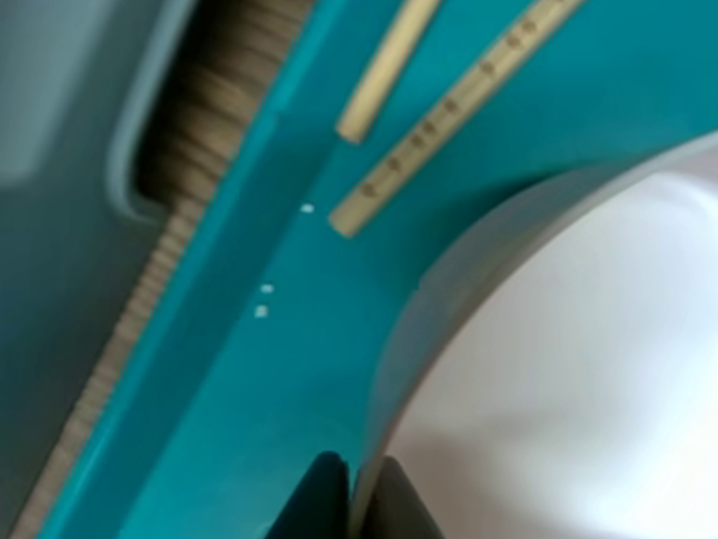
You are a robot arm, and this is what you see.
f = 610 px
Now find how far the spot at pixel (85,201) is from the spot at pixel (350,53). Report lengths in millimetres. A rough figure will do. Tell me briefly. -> About 67 mm.
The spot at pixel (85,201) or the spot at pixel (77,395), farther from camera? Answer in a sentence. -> The spot at pixel (77,395) is deeper.
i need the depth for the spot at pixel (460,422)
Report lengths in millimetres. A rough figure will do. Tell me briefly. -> 122 mm or so.
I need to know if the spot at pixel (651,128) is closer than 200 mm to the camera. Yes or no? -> yes
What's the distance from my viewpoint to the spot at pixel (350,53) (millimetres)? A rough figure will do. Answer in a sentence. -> It's about 139 mm away.
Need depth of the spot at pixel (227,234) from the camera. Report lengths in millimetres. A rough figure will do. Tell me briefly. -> Estimated at 143 mm.
